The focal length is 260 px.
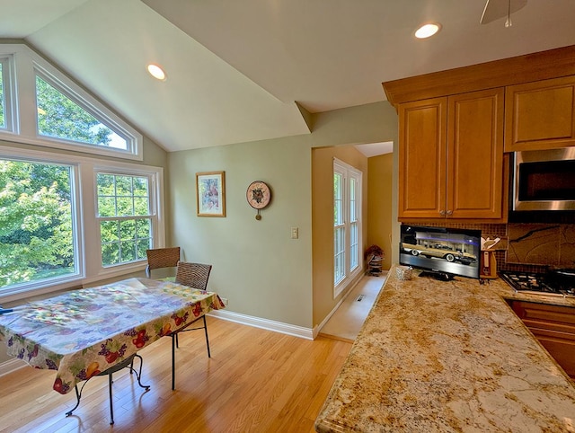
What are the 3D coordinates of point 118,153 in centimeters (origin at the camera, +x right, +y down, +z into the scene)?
(-209, -78, 322)

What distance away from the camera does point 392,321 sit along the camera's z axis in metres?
1.31

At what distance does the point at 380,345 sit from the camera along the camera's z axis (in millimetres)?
1094

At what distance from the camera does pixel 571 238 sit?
6.18ft

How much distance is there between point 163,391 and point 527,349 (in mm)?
2415

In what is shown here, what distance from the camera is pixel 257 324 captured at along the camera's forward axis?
3.22m

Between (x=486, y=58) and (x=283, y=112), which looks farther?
(x=283, y=112)

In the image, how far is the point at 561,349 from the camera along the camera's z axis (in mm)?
1469

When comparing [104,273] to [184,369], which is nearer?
[184,369]

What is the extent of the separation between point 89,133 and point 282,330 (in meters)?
3.21

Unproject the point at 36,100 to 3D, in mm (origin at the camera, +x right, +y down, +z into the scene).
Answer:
(-2504, -1160, 2602)

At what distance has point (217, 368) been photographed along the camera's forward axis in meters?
2.41

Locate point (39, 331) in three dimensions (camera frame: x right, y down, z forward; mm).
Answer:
(-1478, 682, 1553)

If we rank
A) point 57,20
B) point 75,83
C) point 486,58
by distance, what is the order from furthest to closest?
1. point 75,83
2. point 57,20
3. point 486,58

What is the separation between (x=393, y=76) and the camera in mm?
1947

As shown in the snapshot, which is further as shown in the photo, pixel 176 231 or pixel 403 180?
pixel 176 231

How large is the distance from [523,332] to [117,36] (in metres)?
3.42

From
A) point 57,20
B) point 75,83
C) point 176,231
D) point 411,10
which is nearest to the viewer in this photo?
point 411,10

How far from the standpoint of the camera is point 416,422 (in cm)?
70

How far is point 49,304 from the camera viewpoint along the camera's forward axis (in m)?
1.96

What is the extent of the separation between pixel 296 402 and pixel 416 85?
2543mm

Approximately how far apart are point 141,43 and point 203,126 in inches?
38.6

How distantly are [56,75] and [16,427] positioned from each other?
10.3 feet
